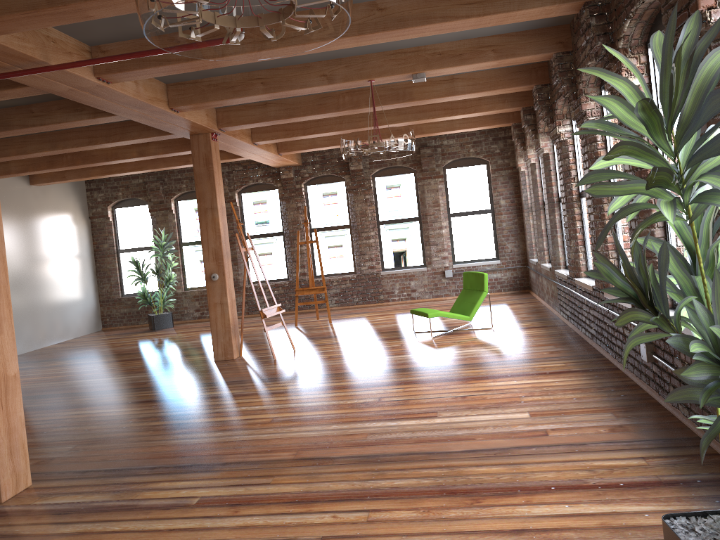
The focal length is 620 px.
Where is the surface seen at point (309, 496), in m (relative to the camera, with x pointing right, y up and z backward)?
(-0.30, -1.50, -3.66)

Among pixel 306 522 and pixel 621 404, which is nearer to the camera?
pixel 306 522

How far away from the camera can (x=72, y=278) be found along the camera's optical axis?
13.0 metres

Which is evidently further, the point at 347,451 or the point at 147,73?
the point at 147,73

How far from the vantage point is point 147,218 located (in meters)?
13.9

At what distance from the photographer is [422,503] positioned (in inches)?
134

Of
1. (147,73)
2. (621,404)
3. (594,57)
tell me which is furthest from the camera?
(147,73)

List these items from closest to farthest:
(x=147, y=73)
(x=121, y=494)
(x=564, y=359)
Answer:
(x=121, y=494) → (x=147, y=73) → (x=564, y=359)

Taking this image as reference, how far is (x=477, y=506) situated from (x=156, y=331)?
10.4 meters

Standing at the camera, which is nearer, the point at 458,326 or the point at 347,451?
the point at 347,451

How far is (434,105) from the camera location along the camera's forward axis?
9395mm

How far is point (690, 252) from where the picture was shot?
2.45m

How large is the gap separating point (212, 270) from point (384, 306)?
16.6 ft

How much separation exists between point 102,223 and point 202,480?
11002 mm

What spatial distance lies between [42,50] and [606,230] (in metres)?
4.45

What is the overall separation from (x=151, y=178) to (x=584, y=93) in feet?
33.0

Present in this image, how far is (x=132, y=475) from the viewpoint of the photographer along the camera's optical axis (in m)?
4.32

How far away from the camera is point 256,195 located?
44.3 ft

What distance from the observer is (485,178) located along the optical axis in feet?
42.0

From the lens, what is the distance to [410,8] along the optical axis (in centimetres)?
505

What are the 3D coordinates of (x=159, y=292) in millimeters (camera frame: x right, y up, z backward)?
(-4455, -1146, -13825)

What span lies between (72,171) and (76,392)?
5876 millimetres

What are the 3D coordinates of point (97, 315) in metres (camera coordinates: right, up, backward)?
(-5.81, -1.64, -13.78)
